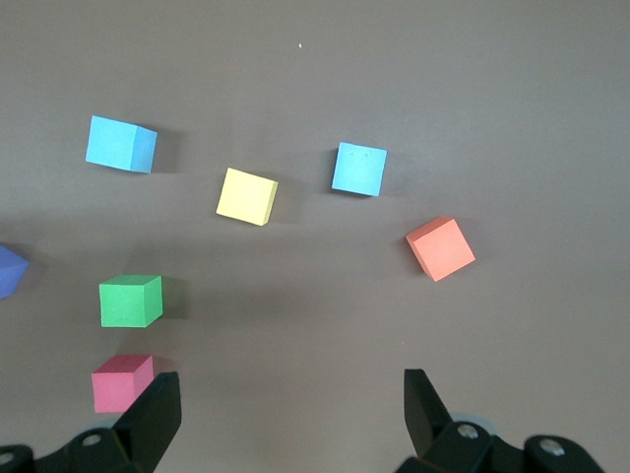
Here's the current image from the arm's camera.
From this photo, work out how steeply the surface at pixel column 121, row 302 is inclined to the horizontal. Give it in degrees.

1°

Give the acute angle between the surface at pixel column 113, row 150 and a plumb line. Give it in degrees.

89°

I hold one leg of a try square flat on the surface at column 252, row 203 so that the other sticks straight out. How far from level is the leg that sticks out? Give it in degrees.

89°

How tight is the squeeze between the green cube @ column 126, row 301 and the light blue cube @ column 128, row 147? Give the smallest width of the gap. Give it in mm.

145 millimeters

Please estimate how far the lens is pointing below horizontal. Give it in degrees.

83°

